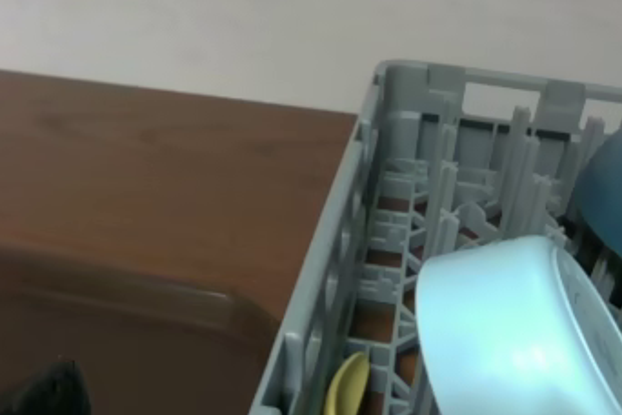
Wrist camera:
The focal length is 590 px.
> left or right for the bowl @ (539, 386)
Right.
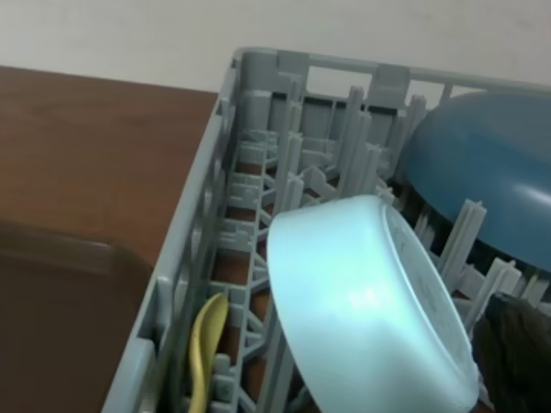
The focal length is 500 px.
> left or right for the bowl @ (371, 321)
Right.
